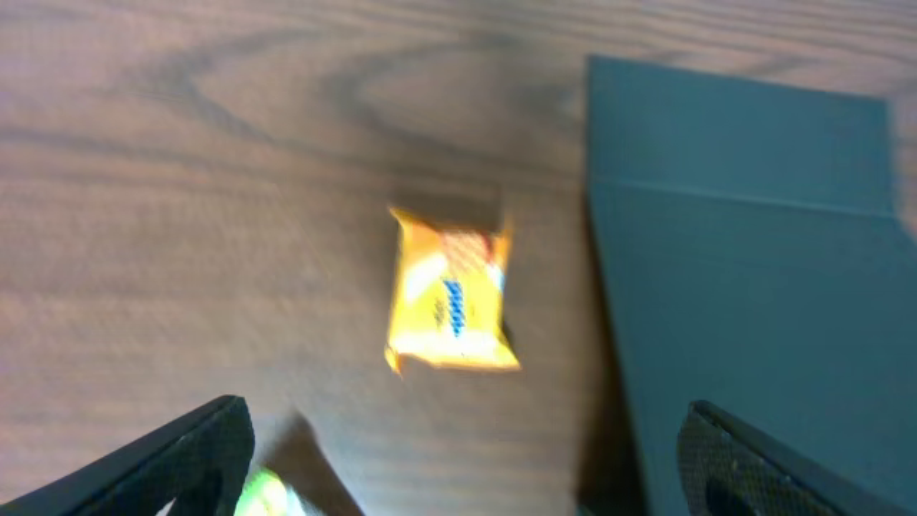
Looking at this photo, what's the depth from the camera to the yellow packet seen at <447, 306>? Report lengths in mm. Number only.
210
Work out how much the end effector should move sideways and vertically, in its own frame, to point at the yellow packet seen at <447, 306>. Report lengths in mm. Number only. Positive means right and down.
[-6, 39]
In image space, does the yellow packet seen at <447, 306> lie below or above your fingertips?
above
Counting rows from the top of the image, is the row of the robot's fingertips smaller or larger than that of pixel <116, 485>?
smaller
